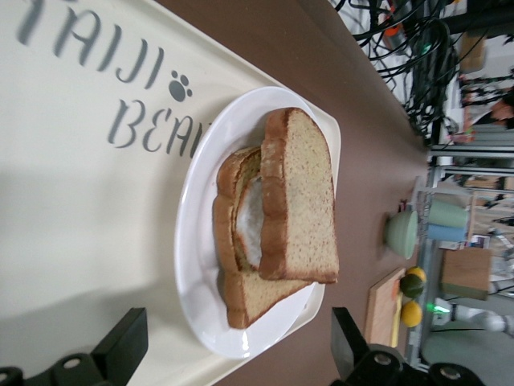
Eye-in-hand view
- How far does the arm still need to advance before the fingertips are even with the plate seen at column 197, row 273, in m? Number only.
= 0.049
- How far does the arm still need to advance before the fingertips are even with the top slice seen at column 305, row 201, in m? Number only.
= 0.090
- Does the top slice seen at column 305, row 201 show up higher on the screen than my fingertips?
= yes
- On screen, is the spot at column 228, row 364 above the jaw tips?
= no
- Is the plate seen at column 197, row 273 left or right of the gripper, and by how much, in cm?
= 3.3 to the left
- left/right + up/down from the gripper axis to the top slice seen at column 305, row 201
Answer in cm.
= 4.7 to the right, 5.1 up
